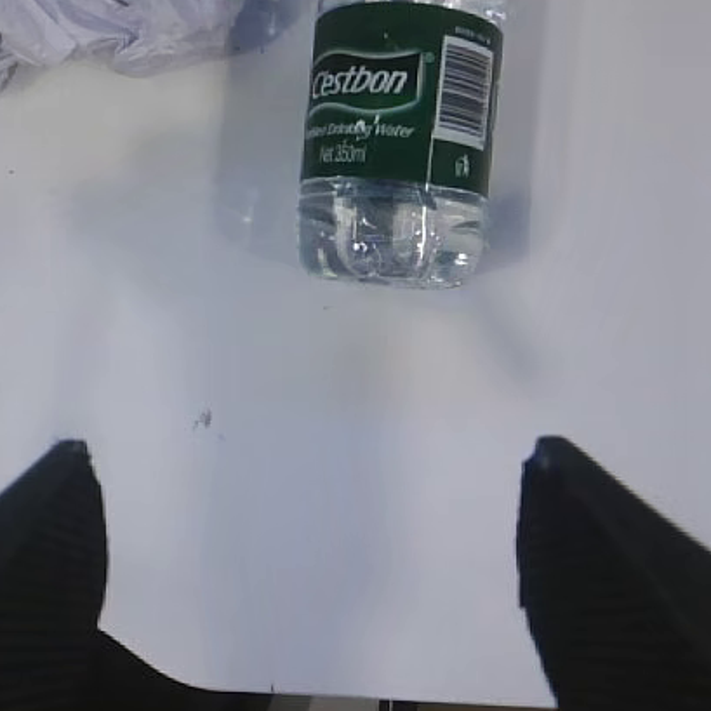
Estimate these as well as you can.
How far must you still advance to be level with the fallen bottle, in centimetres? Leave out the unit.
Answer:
15.6
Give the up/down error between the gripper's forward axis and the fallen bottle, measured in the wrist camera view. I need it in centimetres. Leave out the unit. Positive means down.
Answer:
-2.1
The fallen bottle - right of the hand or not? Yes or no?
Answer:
Yes
